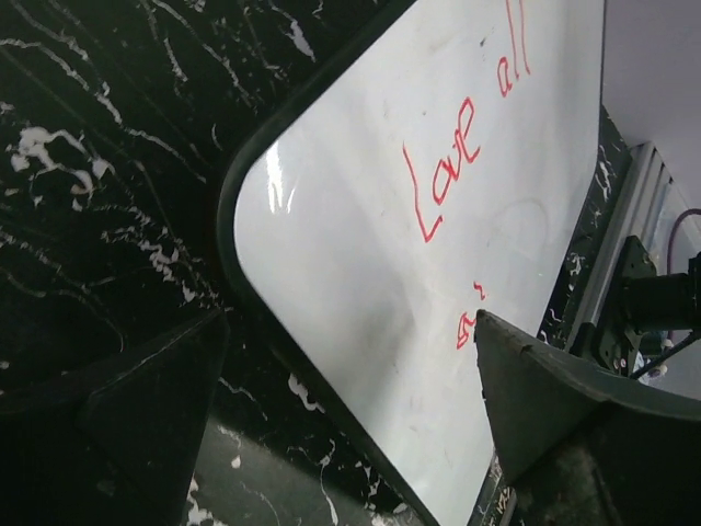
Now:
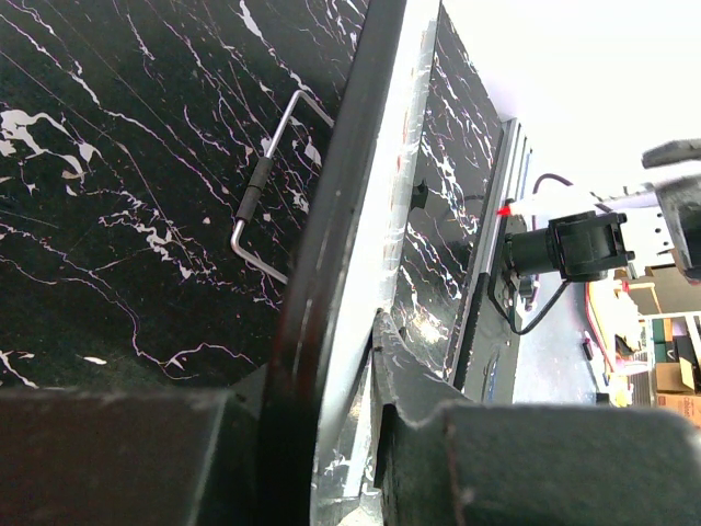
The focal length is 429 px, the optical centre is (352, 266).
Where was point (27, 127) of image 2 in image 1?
[45, 144]
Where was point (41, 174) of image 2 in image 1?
[49, 189]
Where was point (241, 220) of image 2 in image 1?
hidden
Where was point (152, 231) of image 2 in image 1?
[157, 249]
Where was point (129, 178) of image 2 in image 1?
[141, 195]
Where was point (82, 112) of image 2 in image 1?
[102, 131]
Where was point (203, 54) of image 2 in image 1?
[242, 74]
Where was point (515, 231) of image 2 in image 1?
[637, 275]
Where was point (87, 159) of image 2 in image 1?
[99, 175]
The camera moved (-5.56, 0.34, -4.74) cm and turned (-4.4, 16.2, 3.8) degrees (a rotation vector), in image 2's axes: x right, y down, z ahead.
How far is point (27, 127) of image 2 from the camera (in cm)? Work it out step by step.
Same point in image 1: (45, 144)
Lens distortion: small
With the camera's turn undone = (45, 144) rotated by (4.4, -16.2, -3.8) degrees = (-221, 94)
Disparity in x = -221 − 27 = -248 px
Pixels from centre = -221 − 352 = -573 px
Depth = (focal length × move right − pixels from centre × move ahead) / disparity = (429 × (-5.56) − (-573) × (-4.74)) / (-248) = (-2385.24 − 2716.02) / (-248) = -5101.26 / (-248) = 20.6 cm
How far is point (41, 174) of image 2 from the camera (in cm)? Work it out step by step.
Same point in image 1: (49, 189)
Lens distortion: small
With the camera's turn undone = (49, 189) rotated by (4.4, -16.2, -3.8) degrees = (-203, 156)
Disparity in x = -203 − 41 = -244 px
Pixels from centre = -203 − 352 = -555 px
Depth = (focal length × move right − pixels from centre × move ahead) / disparity = (429 × (-5.56) − (-555) × (-4.74)) / (-244) = (-2385.24 − 2630.7) / (-244) = -5015.94 / (-244) = 20.6 cm
